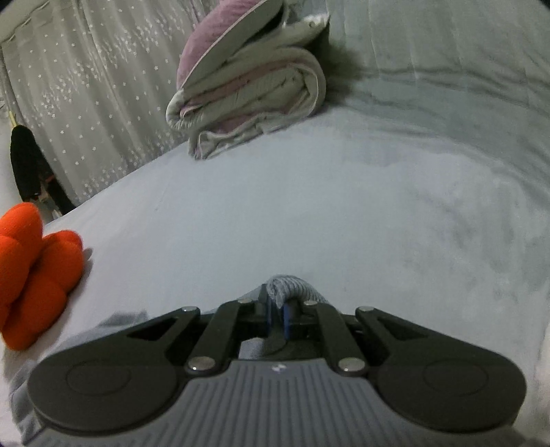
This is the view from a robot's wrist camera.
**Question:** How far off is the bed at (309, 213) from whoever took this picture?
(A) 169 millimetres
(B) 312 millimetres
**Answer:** (B) 312 millimetres

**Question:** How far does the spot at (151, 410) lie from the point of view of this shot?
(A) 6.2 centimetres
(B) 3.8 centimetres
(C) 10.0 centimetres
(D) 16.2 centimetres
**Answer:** (B) 3.8 centimetres

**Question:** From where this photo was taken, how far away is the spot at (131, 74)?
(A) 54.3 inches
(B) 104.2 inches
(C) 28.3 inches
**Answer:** (A) 54.3 inches

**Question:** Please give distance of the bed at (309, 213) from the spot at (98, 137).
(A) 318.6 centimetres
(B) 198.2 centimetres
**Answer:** (B) 198.2 centimetres

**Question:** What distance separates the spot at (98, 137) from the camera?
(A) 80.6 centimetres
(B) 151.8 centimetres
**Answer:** (B) 151.8 centimetres

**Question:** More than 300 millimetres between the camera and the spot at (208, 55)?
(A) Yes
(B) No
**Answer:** (A) Yes

